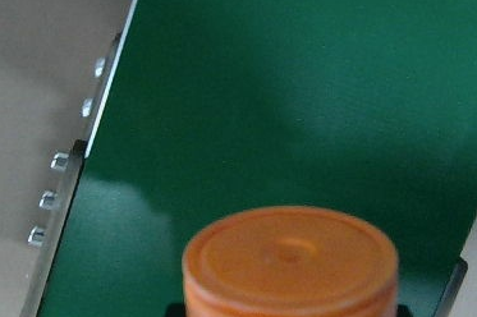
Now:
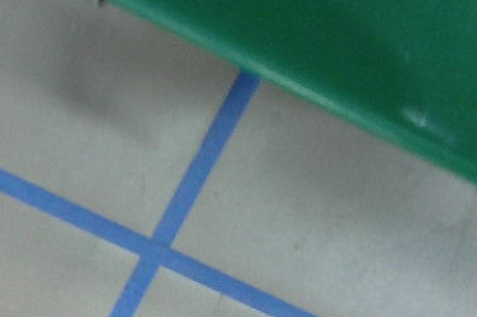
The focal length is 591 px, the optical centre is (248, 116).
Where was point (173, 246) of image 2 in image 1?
out of view
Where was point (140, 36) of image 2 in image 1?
hidden
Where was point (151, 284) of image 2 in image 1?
out of view
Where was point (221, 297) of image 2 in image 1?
out of view
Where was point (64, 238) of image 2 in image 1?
out of view
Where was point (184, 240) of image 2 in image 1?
out of view
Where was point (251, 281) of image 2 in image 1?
out of view
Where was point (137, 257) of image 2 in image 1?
out of view
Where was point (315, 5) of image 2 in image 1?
out of view
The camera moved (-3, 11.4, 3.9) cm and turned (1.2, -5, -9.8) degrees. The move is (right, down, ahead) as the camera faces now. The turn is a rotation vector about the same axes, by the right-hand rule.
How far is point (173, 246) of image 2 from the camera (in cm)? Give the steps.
Same point in image 1: out of view, so can't triangulate
Estimated depth ≈ 27.5 cm
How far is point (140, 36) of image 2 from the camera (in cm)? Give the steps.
Same point in image 1: hidden, so can't triangulate
Estimated depth ≈ 25.3 cm
